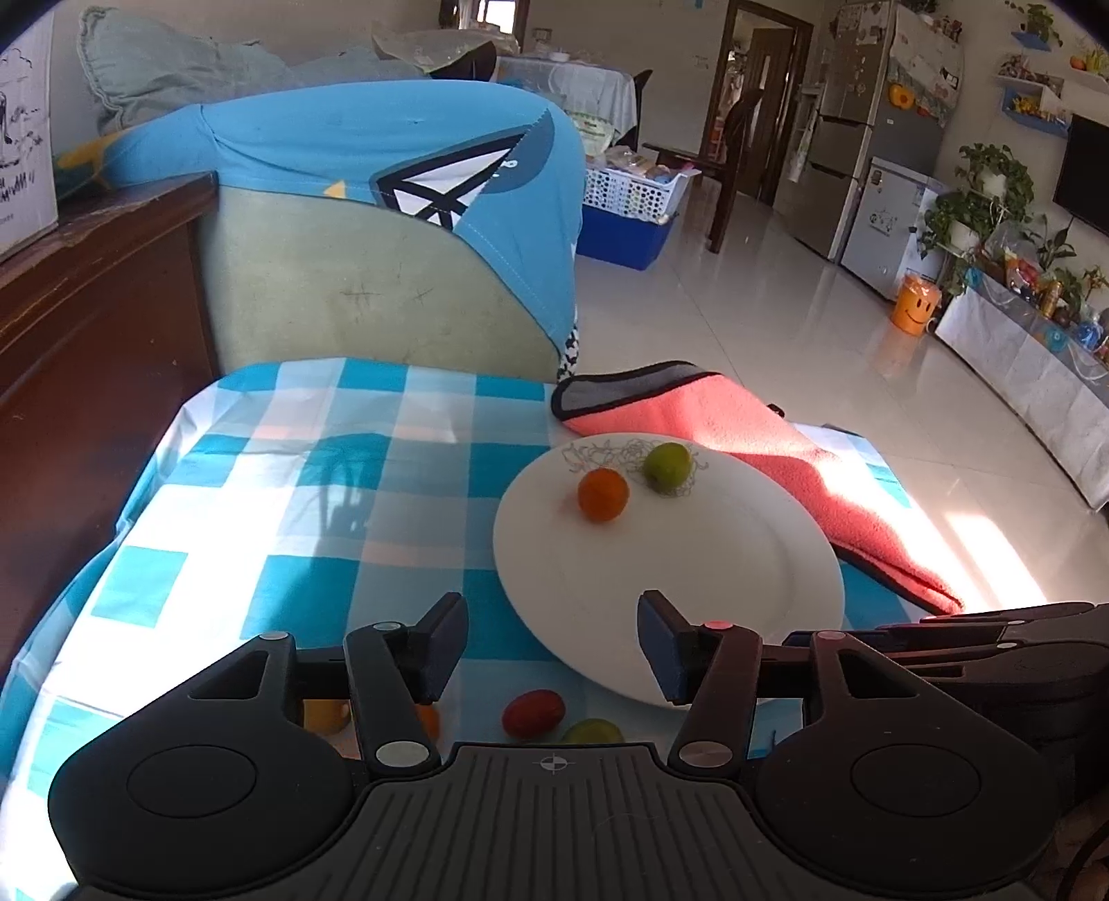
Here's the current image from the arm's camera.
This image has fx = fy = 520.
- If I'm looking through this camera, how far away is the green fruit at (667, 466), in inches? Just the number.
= 12
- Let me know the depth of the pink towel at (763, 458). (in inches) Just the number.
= 14
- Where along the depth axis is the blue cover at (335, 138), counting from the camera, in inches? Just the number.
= 11
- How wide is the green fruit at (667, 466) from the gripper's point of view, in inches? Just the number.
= 1
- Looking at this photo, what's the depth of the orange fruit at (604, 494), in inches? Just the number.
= 12
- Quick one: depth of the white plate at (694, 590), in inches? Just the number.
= 11
